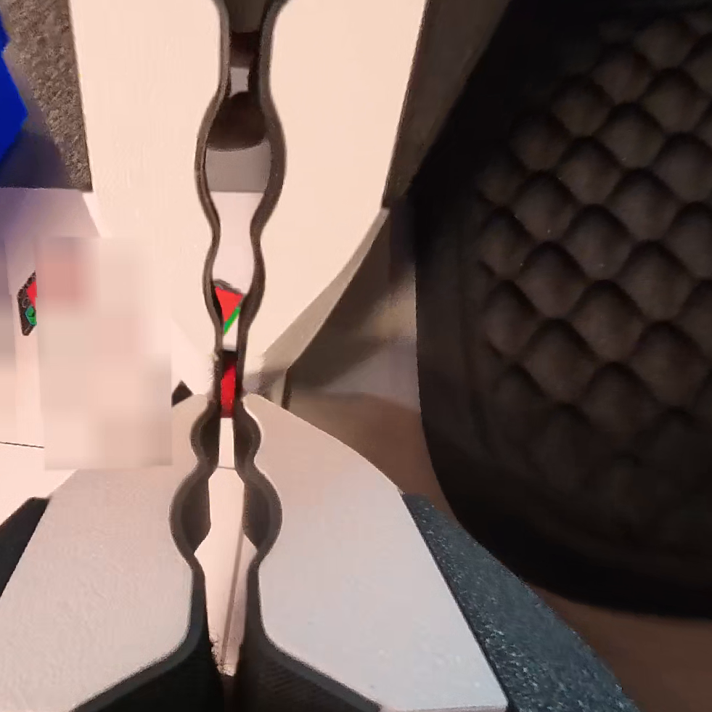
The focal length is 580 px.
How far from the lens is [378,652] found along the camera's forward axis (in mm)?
68

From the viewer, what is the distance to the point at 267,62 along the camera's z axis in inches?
4.51

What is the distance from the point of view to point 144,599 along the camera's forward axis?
69mm

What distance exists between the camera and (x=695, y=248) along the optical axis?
0.17 m

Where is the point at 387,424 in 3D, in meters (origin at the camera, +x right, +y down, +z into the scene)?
(0.007, 0.020, 0.165)

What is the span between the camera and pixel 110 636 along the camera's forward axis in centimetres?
6.3

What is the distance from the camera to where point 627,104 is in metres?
0.19

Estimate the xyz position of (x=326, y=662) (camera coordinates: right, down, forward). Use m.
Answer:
(-0.004, 0.036, 0.065)

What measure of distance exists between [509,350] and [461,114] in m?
0.08

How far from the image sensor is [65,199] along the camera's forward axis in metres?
0.19

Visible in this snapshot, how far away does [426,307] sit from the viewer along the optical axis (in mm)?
172

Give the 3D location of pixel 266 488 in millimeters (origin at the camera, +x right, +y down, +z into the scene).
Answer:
(-15, 22, 95)

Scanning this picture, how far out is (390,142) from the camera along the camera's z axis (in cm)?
12.4
